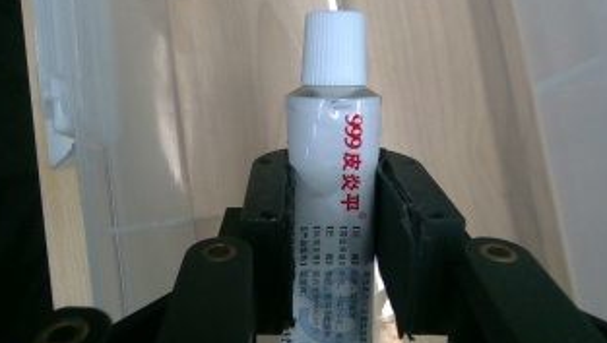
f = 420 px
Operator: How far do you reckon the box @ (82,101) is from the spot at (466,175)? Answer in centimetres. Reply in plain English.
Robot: I get 17.9 cm.
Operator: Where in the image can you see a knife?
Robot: I can't tell, because I don't see any knife.
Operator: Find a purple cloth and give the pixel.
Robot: I can't spot any purple cloth.
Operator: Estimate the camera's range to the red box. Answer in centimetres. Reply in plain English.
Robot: This image doesn't seem to have a red box in it.
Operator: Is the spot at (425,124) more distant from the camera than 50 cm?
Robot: No
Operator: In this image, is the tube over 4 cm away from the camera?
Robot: Yes
